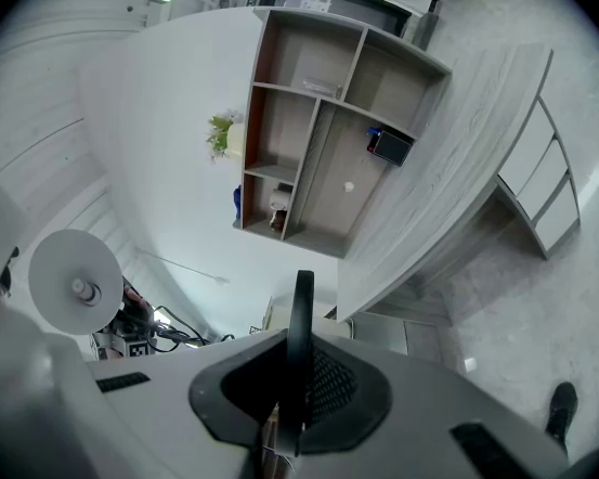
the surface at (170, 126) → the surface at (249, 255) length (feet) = 3
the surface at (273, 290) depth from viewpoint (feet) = 5
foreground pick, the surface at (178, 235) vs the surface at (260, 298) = surface at (178, 235)
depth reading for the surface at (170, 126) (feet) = 2
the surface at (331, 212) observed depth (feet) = 3
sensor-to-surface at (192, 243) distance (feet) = 4
